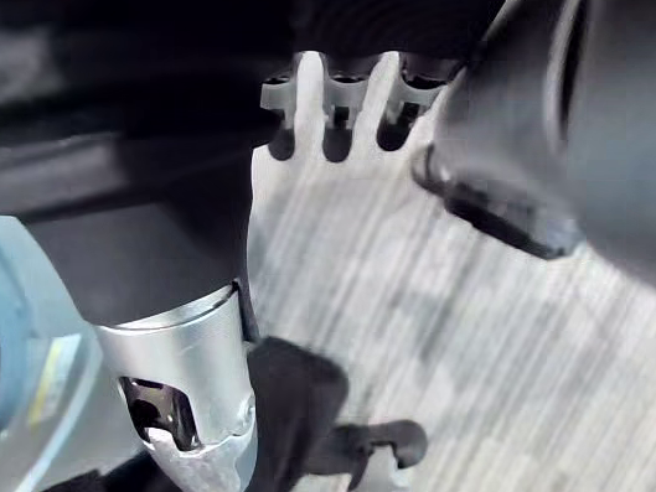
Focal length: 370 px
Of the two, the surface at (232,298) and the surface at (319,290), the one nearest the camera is the surface at (232,298).
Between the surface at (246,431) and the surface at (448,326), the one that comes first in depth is the surface at (246,431).
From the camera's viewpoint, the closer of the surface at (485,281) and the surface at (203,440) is the surface at (203,440).
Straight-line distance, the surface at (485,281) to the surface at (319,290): 9.0 in.
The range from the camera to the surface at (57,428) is 13.4 in.
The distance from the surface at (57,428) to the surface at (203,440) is 15.2 in.
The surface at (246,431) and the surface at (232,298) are 1.3 in apart.
